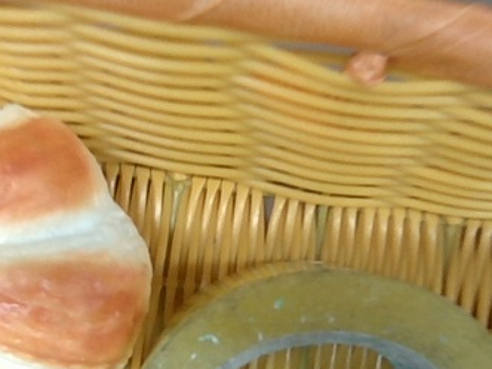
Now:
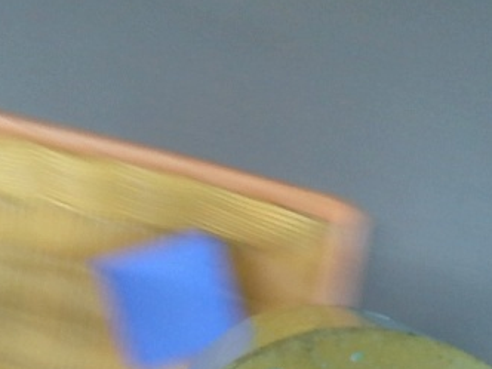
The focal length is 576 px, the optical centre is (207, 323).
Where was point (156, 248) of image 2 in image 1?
out of view
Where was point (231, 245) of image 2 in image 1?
out of view
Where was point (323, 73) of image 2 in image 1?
out of view
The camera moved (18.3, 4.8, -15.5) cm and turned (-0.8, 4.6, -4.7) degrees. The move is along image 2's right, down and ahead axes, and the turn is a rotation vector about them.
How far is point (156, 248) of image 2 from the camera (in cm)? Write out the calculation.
Same point in image 1: out of view, so can't triangulate
Depth by eye: about 28.6 cm
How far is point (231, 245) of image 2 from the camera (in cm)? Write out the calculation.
Same point in image 1: out of view, so can't triangulate
Depth by eye: about 34.1 cm
